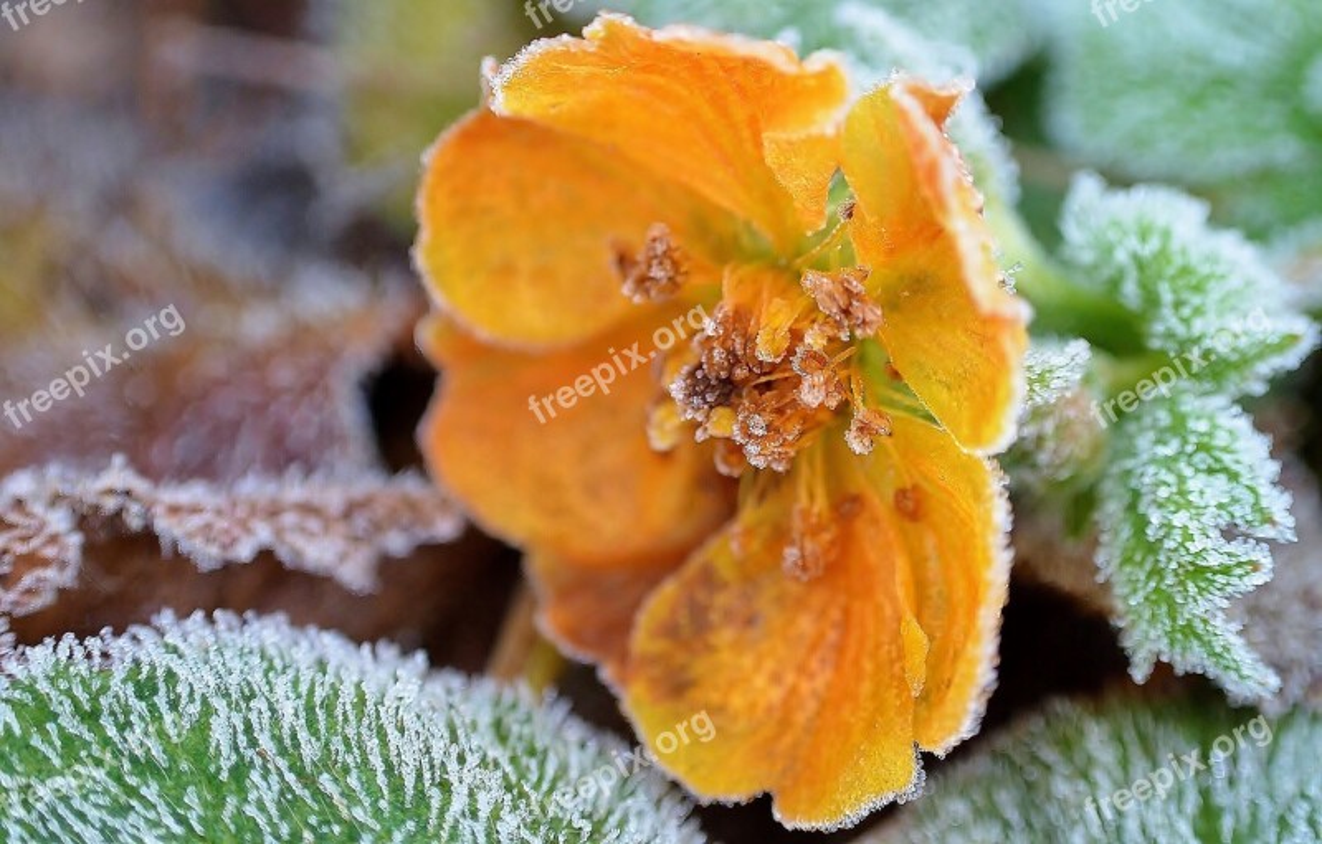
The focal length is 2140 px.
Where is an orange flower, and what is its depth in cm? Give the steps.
Position in the image: (734, 431)
Opposite edges: (602, 22), (879, 801)
Size in pixels = √((879 - 602)² + (801 - 22)²) = 827 px
True size ≈ 3.4 cm
Distance = focal length · true size / size in pixels = 2140 · 3.4 / 827 = 8.8 cm
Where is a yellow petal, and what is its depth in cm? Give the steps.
Position in the image: (936, 265)
Opposite edges: (879, 90), (992, 450)
Size in pixels = √((992 - 879)² + (450 - 90)²) = 377 px
True size ≈ 1.4 cm
Distance = focal length · true size / size in pixels = 2140 · 1.4 / 377 = 7.9 cm
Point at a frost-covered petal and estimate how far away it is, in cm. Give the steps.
Position in the image: (832, 635)
Opposite edges: (683, 780), (997, 476)
Size in pixels = √((997 - 683)² + (780 - 476)²) = 437 px
True size ≈ 1.8 cm
Distance = focal length · true size / size in pixels = 2140 · 1.8 / 437 = 8.8 cm
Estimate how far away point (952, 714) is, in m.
0.076
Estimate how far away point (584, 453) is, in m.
0.097
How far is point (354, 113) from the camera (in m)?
0.117
